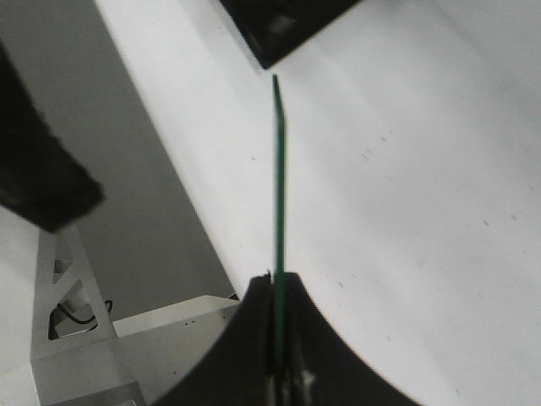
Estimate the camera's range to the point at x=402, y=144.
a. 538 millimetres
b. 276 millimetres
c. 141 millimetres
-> b. 276 millimetres
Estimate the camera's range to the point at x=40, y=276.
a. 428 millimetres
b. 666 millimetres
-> a. 428 millimetres
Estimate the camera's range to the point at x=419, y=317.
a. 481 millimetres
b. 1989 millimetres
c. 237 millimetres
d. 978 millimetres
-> c. 237 millimetres
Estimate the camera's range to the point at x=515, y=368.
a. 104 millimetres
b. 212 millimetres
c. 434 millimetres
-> b. 212 millimetres
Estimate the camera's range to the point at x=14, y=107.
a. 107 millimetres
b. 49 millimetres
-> a. 107 millimetres
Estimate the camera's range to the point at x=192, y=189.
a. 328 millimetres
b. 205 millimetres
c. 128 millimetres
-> a. 328 millimetres
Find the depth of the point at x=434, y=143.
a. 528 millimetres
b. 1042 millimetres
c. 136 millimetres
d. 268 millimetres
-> d. 268 millimetres
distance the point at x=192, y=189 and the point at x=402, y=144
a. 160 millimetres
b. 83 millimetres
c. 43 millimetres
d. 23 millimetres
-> a. 160 millimetres
